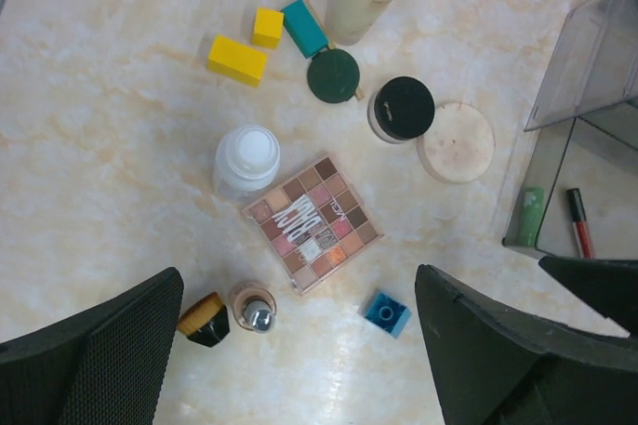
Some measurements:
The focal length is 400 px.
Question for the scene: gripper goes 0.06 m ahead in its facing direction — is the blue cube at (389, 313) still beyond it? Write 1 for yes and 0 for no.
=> 1
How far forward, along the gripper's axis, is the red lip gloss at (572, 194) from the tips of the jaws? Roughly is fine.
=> ~0.24 m
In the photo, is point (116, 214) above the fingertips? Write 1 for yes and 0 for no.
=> 1
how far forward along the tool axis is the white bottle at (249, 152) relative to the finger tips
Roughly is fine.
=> ~0.10 m
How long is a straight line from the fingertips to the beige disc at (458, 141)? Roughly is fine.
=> ~0.34 m
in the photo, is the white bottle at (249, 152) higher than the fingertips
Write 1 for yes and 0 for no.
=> 1
